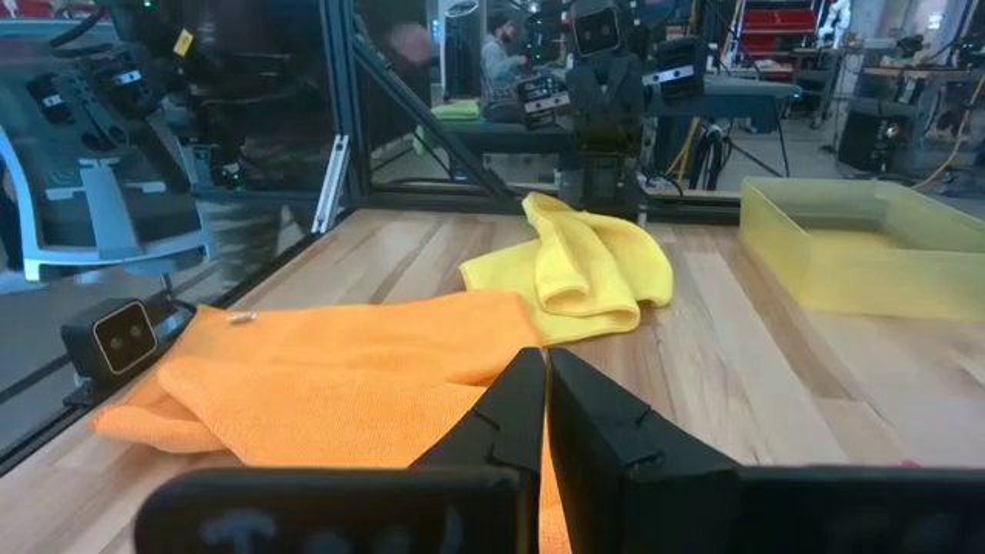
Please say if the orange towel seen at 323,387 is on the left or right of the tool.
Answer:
Left
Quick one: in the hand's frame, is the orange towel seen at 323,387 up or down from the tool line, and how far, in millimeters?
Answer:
Down by 124mm
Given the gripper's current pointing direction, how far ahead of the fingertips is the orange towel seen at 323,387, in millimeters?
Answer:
Approx. 184mm
